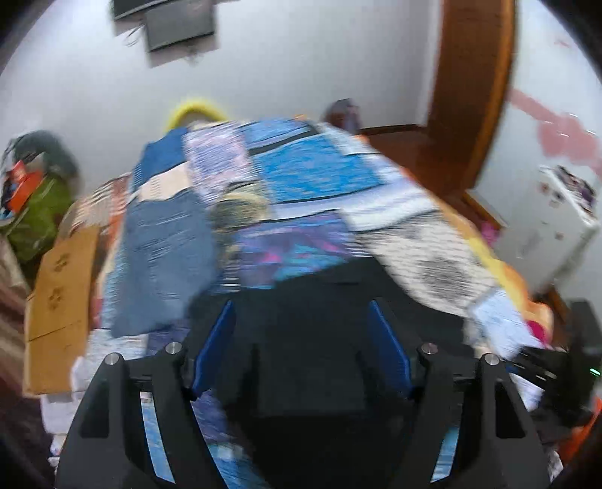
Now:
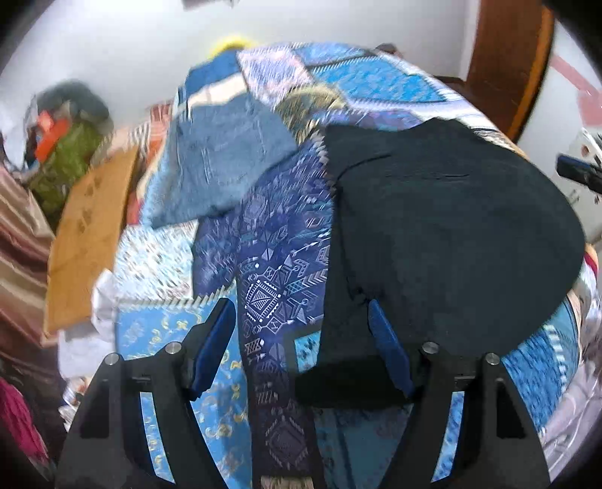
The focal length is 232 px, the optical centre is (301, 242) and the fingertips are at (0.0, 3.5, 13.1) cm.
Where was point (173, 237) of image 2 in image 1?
[129, 346]
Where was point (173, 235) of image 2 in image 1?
[129, 344]
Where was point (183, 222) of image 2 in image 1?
[135, 333]
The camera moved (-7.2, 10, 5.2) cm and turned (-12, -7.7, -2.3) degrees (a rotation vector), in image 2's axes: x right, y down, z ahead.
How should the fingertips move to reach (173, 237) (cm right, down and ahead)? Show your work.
Match in image 1: (129, 346)
Lens distortion: too large to triangulate
Estimated depth ≈ 27.2 cm
Right of the camera ≈ -16.9 cm
Down from the camera ≈ -0.7 cm
Offset = (right, down, depth) − fingertips = (-16.9, -0.7, 27.2) − (0.0, 3.5, 13.1) = (-16.9, -4.2, 14.1) cm
Between the fingers? no
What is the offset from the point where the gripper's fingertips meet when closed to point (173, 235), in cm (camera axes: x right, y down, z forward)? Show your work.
Match in image 1: (129, 344)
Lens distortion: too large to triangulate
Estimated depth ≈ 27.4 cm
Right of the camera ≈ -17.0 cm
Down from the camera ≈ -1.0 cm
Offset = (right, down, depth) − fingertips = (-17.0, -1.0, 27.4) − (0.0, 3.5, 13.1) = (-17.0, -4.5, 14.3) cm
Between the fingers? no
